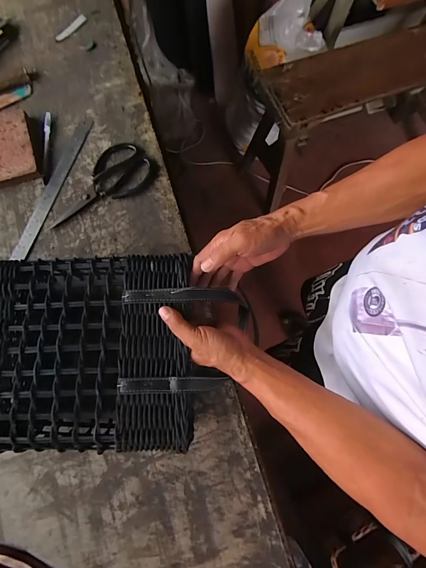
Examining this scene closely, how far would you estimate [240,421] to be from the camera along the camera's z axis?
1.619 feet

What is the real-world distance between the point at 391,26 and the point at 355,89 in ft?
3.504

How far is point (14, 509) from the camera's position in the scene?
469 mm

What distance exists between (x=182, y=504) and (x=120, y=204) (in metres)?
0.503

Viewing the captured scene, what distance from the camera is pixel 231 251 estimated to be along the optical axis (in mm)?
378

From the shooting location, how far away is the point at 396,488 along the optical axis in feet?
0.890

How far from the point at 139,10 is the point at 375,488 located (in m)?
1.844

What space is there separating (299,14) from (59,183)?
107.5cm

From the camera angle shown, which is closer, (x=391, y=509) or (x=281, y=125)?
(x=391, y=509)

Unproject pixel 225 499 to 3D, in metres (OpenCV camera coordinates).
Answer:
(0.019, 0.322, 0.465)

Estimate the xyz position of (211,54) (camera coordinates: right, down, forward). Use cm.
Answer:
(-1.0, -115.6, 156.7)

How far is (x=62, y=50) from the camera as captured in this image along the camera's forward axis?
2.138 feet

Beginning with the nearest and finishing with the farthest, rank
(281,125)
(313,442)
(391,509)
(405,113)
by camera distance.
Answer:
1. (391,509)
2. (313,442)
3. (281,125)
4. (405,113)

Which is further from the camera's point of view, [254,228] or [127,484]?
[127,484]

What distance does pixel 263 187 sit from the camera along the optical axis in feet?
4.832

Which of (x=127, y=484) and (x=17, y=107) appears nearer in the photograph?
(x=127, y=484)

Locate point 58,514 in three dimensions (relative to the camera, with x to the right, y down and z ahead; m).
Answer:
(-0.231, 0.344, 0.465)

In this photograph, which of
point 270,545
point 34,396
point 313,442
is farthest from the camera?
point 270,545

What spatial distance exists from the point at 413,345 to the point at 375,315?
0.212 feet

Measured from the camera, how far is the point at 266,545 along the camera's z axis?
454 mm

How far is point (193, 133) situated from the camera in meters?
1.581

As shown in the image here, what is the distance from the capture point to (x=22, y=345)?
39.2 centimetres

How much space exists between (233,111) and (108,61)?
37.10 inches
